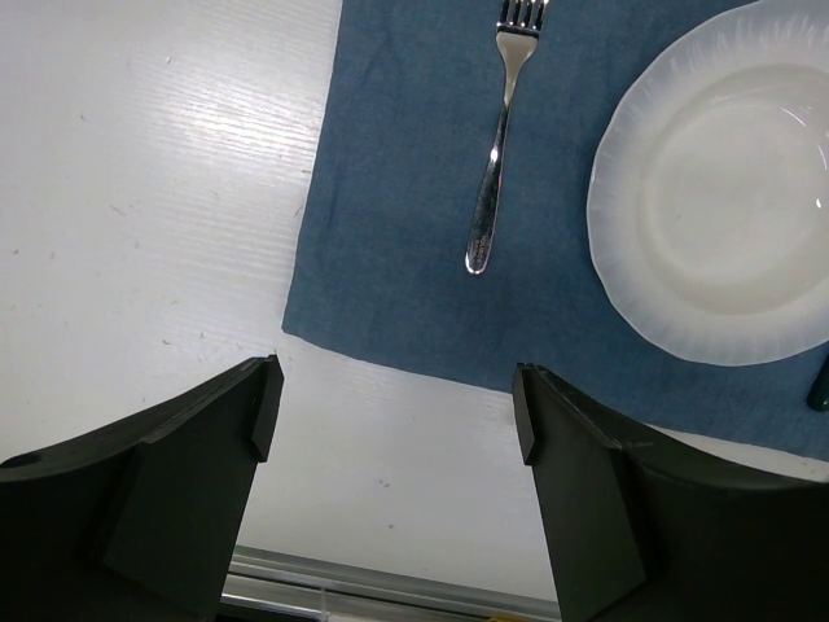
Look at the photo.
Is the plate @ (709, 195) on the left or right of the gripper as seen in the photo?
right
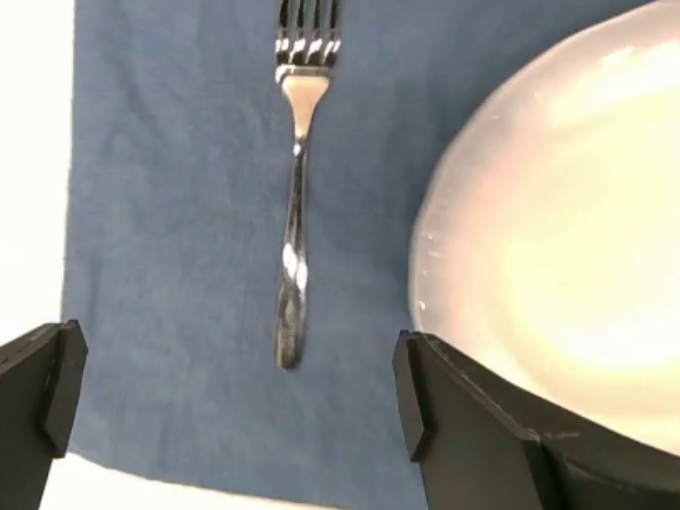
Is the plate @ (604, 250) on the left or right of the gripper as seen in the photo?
right
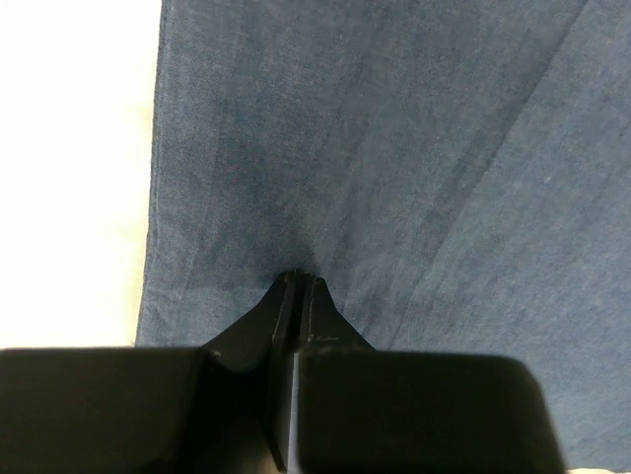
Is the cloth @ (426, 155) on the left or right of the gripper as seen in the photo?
right
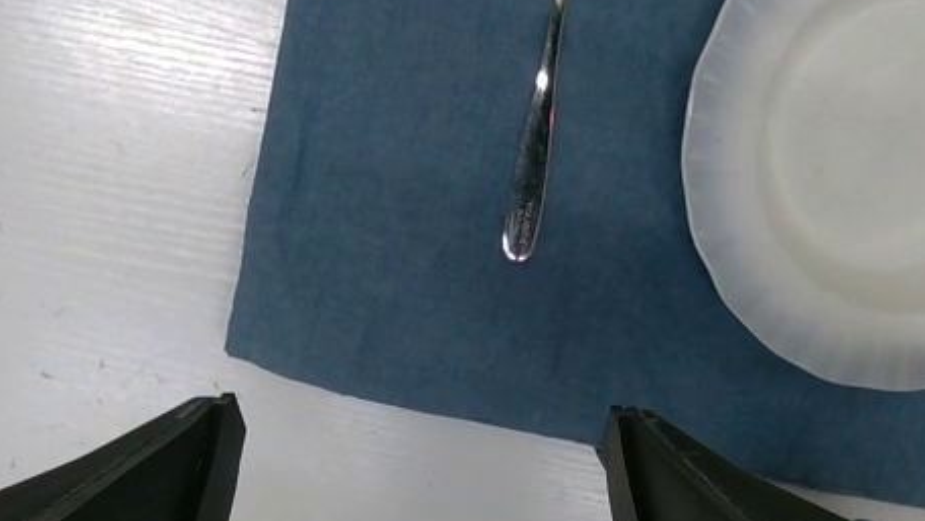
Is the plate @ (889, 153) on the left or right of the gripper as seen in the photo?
right
